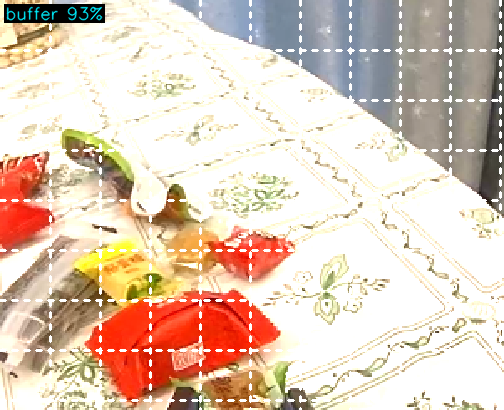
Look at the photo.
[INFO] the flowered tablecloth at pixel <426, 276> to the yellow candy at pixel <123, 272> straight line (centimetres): 13.3
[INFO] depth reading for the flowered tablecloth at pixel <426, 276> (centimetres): 23.8
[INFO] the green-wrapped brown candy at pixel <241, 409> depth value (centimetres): 12.5
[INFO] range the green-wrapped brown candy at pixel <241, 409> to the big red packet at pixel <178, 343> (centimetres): 7.7
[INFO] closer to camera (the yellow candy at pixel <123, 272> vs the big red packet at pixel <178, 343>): big red packet
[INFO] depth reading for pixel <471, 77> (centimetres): 121.5
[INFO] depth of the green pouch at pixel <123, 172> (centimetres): 29.0
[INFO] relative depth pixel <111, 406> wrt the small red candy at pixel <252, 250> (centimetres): -4.0
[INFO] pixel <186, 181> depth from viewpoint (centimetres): 32.2
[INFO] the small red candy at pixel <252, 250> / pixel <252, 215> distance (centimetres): 5.2
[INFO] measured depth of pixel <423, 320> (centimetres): 21.7
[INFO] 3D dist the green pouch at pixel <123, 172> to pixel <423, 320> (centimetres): 17.0
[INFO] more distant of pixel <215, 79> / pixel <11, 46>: pixel <11, 46>
